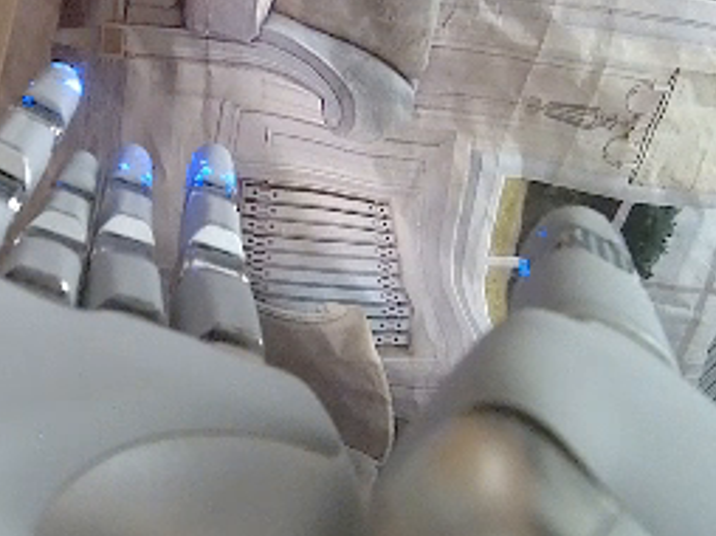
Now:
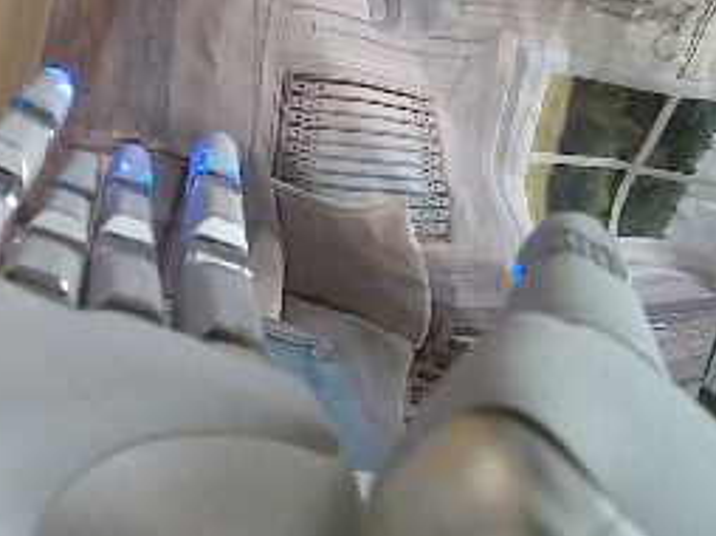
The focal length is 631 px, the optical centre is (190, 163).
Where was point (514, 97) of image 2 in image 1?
[470, 201]
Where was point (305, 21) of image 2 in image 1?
[257, 126]
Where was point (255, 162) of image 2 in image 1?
hidden
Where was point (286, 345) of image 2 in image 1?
hidden
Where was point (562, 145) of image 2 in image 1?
[519, 249]
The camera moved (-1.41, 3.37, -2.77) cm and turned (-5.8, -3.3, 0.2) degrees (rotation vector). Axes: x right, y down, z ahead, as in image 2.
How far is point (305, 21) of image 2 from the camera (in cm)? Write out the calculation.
Match in image 1: (257, 126)
Lens distortion: small, but non-square pixels can throw off triangulation
Depth ≈ 57.5 cm
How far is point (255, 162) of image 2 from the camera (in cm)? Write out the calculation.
Match in image 1: hidden, so can't triangulate
Depth ≈ 60.1 cm
